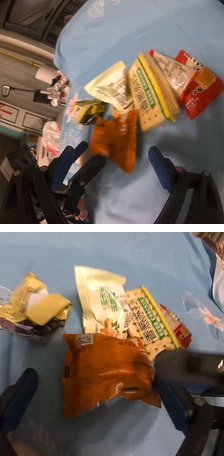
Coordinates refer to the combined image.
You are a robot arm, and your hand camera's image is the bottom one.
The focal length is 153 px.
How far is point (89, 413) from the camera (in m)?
0.113
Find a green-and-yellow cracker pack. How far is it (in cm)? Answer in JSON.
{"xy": [152, 319], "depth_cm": 18.2}
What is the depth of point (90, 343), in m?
0.117
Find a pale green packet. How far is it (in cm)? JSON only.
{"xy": [100, 294], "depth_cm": 15.2}
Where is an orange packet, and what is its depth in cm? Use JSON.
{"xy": [104, 371], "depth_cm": 10.2}
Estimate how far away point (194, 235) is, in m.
1.021
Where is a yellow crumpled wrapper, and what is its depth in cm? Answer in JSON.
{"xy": [40, 304], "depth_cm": 10.8}
